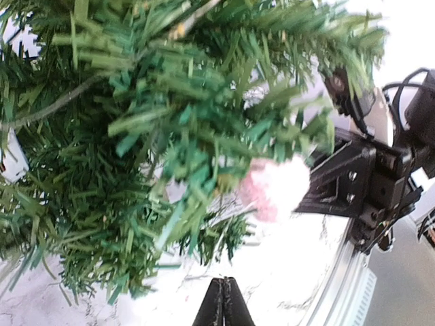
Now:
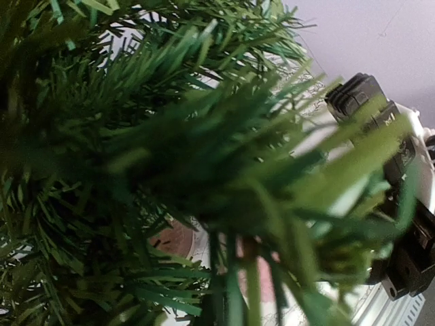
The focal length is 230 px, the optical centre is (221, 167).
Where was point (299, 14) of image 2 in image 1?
hidden
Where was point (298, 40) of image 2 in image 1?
hidden
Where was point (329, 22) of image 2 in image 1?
hidden
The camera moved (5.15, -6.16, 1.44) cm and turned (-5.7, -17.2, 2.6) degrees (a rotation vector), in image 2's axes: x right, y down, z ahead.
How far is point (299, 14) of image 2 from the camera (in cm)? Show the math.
Match in image 1: hidden, so can't triangulate
Estimated depth ≈ 51.1 cm
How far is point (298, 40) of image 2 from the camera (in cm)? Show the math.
Match in image 1: hidden, so can't triangulate
Estimated depth ≈ 57.0 cm
